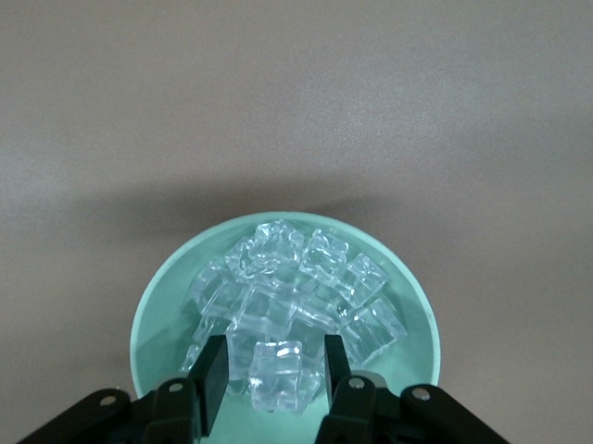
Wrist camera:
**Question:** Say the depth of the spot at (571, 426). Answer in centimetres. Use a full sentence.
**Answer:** The spot at (571, 426) lies at roughly 21.6 centimetres from the camera.

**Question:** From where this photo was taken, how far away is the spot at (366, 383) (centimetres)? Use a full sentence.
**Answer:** In this image, the depth of the spot at (366, 383) is roughly 11.4 centimetres.

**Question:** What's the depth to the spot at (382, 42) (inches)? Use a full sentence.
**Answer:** Relative to the camera, the spot at (382, 42) sits at a depth of 7.2 inches.

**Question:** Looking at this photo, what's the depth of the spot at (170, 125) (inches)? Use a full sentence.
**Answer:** The spot at (170, 125) has a depth from the camera of 7.6 inches.

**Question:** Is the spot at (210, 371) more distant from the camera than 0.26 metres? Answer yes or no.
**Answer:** no

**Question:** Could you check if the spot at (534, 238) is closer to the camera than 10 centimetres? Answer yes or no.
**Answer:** no

